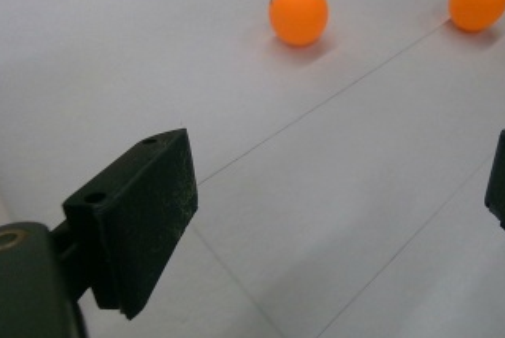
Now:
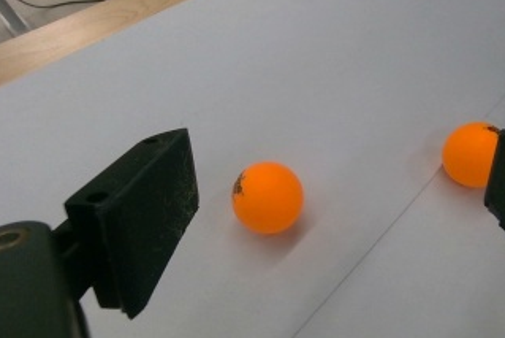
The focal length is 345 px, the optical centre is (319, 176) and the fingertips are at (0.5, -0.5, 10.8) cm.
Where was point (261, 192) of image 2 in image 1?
out of view
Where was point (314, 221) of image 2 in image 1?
[335, 44]
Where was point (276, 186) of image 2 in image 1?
out of view
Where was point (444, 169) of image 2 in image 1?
[451, 21]
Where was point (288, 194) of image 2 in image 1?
[316, 5]
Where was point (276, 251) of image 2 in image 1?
[300, 63]
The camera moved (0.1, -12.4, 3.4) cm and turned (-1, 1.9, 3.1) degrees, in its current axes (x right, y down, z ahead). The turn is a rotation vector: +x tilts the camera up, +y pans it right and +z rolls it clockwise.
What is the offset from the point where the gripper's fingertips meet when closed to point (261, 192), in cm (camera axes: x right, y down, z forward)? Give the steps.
In image 1: out of view, so can't triangulate
Depth by eye ≈ 17.8 cm
Right of the camera = (x - centre x) · depth / focal length = (261 - 319) · 17.8 / 345 = -3.0 cm
Down from the camera = (y - centre y) · depth / focal length = (192 - 176) · 17.8 / 345 = 0.8 cm
From the fingertips = (right, down, depth) - fingertips = (-3.0, 0.8, 17.8) - (0.5, -0.5, 10.8) = (-3.5, 1.3, 7.0) cm
If I closed now, would that point be between the fingertips? no
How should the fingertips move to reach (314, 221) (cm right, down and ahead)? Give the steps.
In image 1: (335, 44)
Lens distortion: small
Without the rotation = (335, 44) rotated by (1, -1.9, -3.1) degrees = (316, 37)
Shift in y = 37 - 221 = -184 px
Pixels from centre = 37 - 176 = -139 px
Depth = (focal length · move down - pixels from centre · move ahead) / shift = (345 · (-12.4) - (-139) · 3.4) / (-184) = (-4278 - (-472.6)) / (-184) = -3805.4 / (-184) = 20.7 cm
Right of the camera = (x - centre x) · depth / focal length = (314 - 319) · 20.7 / 345 = -0.3 cm
Down from the camera = (y - centre y) · depth / focal length = (221 - 176) · 20.7 / 345 = 2.7 cm
From the fingertips = (right, down, depth) - fingertips = (-0.3, 2.7, 20.7) - (0.5, -0.5, 10.8) = (-0.8, 3.2, 9.9) cm
If I closed now, would that point be between the fingertips? no
